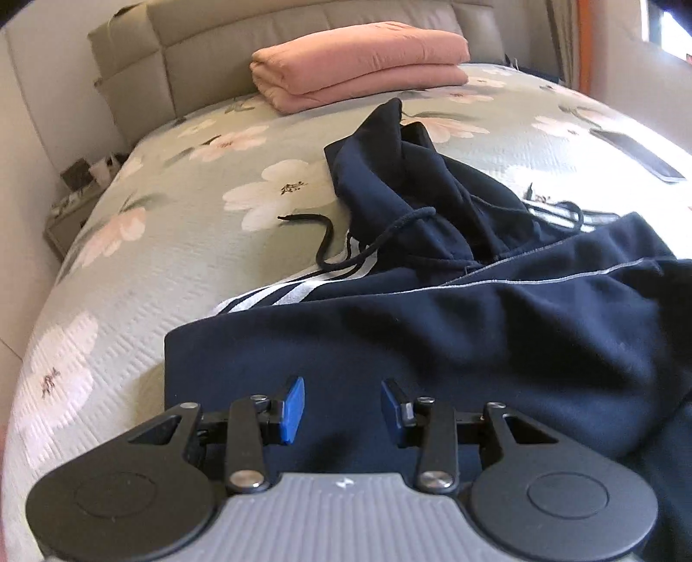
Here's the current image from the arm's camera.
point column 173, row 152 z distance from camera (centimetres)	72.7
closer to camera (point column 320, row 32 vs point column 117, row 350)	point column 117, row 350
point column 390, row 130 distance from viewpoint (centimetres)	38.9
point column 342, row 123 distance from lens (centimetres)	61.2
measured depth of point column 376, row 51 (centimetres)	69.0
